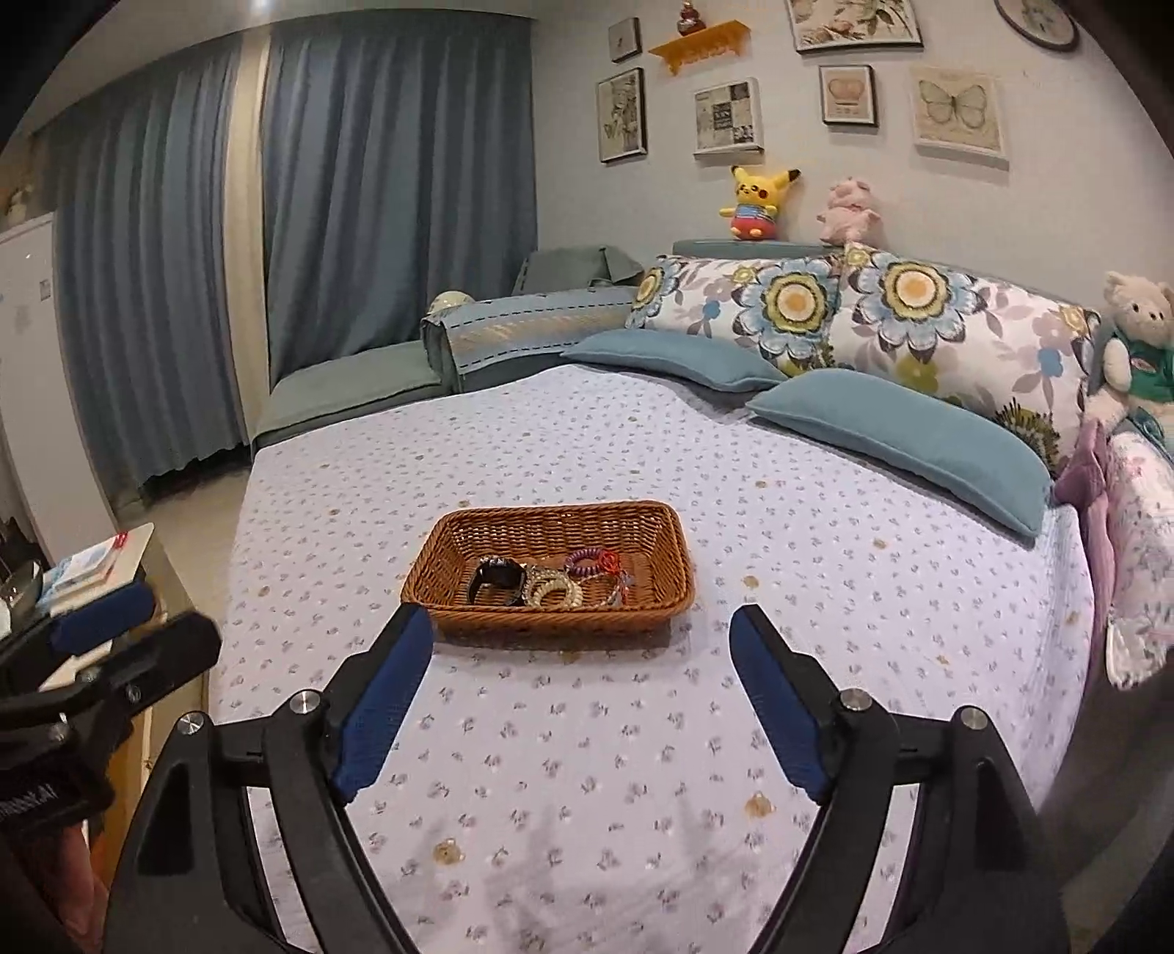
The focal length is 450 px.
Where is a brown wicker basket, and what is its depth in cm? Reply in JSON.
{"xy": [642, 531], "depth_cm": 54.0}
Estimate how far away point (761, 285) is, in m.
1.032
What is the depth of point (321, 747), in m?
0.063
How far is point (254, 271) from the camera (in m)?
1.514
